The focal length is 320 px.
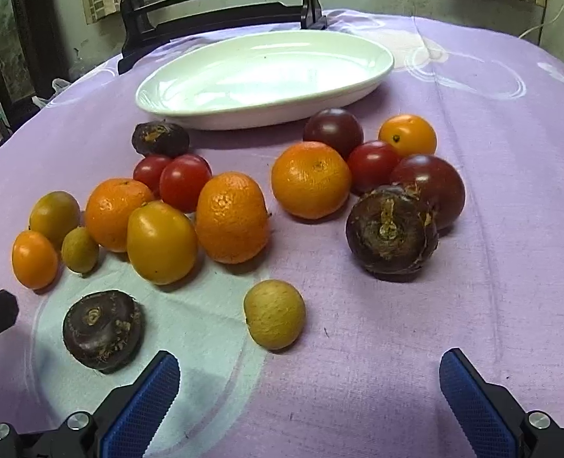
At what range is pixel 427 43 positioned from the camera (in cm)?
36.1

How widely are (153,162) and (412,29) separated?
0.441m

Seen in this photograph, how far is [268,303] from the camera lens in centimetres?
12.2

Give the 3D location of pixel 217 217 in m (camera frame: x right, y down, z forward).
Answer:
(-0.028, -0.005, 0.140)

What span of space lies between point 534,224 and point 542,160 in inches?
3.16

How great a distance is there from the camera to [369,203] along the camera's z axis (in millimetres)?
139

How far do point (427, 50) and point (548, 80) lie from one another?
175 mm

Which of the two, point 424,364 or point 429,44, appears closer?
point 424,364

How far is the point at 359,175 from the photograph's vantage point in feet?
0.577

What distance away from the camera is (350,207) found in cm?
18.1

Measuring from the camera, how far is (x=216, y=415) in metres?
0.113

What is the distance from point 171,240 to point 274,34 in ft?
1.169

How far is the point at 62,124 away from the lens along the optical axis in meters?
0.364

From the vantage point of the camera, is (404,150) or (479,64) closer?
(404,150)

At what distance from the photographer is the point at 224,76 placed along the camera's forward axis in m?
0.343

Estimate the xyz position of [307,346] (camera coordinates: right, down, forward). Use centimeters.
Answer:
(1.0, 4.9, 12.9)

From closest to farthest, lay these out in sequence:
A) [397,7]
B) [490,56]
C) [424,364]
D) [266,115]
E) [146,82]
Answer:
1. [424,364]
2. [266,115]
3. [146,82]
4. [490,56]
5. [397,7]

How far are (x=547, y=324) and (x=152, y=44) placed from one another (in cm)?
69.7

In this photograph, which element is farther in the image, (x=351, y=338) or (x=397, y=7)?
(x=397, y=7)

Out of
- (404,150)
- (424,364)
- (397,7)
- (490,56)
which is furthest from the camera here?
(397,7)

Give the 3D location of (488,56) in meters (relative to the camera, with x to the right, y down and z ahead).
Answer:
(0.274, -0.249, 0.331)

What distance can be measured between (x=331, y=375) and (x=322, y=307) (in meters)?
0.032

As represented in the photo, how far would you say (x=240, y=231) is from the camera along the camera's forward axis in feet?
0.461
